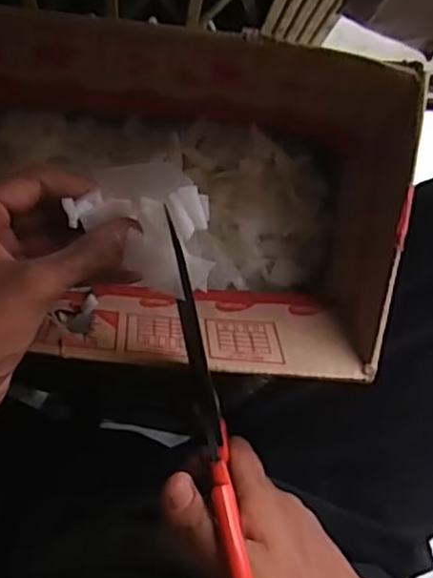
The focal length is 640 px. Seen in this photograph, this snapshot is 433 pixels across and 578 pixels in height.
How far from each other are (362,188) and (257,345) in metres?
0.118

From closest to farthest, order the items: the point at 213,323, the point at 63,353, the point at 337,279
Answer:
the point at 63,353 < the point at 213,323 < the point at 337,279

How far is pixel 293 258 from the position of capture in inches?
17.48

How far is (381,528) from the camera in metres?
0.491

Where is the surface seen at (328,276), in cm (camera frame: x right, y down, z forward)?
(7.1, -0.7, 43.6)

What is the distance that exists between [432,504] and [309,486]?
95mm

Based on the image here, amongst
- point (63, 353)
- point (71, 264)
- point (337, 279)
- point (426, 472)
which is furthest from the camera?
point (426, 472)

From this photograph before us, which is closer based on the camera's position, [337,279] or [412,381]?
[337,279]

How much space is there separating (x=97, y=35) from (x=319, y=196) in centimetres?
18.2

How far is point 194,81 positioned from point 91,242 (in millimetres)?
140

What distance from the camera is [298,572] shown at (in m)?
0.296

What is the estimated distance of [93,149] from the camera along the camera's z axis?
465 millimetres

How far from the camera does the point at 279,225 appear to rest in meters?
0.443

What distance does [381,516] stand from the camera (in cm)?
49.4

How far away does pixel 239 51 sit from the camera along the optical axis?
35.9 centimetres

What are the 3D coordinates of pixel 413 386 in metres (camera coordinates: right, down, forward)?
(0.148, 0.076, 0.519)

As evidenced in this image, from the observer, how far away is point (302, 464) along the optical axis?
0.508 meters

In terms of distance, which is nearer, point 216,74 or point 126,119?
point 216,74

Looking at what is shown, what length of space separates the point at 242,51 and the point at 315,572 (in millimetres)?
267

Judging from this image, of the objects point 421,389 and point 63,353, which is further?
point 421,389

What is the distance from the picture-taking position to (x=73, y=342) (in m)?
0.332

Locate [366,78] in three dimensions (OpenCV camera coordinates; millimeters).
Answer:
(77, -111, 366)

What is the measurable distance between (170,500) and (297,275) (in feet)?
0.679
